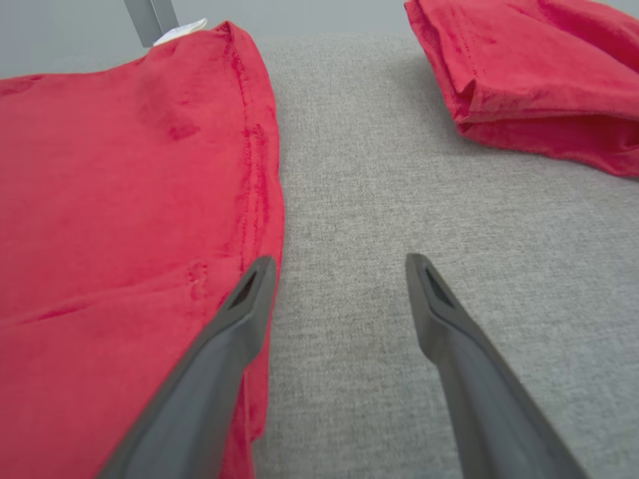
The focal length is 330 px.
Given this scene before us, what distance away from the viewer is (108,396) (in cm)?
9.0

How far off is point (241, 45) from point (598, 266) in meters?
0.199

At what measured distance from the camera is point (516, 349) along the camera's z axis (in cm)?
10.1

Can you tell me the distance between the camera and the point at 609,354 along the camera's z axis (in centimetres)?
9.8

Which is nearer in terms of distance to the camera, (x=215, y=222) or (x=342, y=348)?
(x=342, y=348)

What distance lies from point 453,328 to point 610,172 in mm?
140

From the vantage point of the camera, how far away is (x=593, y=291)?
111 mm

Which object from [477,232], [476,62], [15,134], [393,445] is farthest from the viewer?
[15,134]

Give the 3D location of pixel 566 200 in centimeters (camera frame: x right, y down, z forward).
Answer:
(10.8, -1.7, 13.8)

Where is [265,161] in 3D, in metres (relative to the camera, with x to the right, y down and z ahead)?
(-0.023, -0.035, 0.147)

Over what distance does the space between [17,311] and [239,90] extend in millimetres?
136

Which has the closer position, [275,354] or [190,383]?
[190,383]

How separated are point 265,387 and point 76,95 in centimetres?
21.5

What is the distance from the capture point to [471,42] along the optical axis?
159mm

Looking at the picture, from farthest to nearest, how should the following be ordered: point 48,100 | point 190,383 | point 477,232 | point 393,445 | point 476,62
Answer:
point 48,100 → point 476,62 → point 477,232 → point 393,445 → point 190,383

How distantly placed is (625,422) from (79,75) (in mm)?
321

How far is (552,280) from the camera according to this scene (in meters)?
0.115

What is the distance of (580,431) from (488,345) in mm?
50

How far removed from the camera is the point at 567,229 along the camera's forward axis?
128mm

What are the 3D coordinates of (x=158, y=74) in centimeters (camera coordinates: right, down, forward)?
(-8.5, -8.8, 17.4)

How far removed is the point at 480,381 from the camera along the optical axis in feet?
0.210

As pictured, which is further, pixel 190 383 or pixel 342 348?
pixel 342 348

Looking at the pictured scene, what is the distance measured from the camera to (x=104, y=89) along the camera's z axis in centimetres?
20.1
